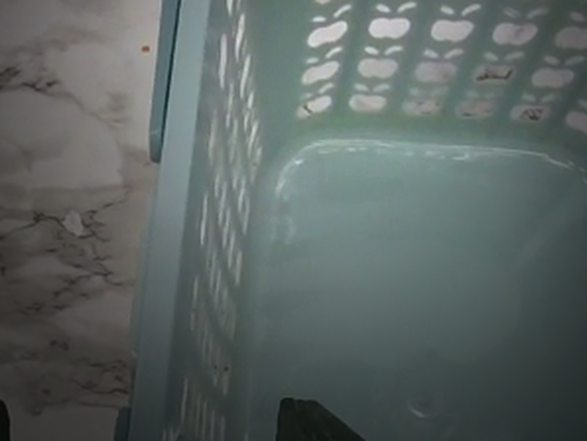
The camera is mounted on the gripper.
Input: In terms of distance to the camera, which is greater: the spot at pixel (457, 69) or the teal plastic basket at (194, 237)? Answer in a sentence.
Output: That's the spot at pixel (457, 69).
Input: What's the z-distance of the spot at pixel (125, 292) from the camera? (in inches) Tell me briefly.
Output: Approximately 13.1 inches.
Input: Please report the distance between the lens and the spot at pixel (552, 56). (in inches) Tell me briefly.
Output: Around 12.3 inches.
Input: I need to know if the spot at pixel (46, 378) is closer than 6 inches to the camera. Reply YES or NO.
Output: NO
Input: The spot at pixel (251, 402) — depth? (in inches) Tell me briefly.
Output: About 12.6 inches.
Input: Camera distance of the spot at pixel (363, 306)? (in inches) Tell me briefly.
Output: 13.4 inches or so.
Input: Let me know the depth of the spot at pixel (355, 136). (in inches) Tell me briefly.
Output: About 14.3 inches from the camera.
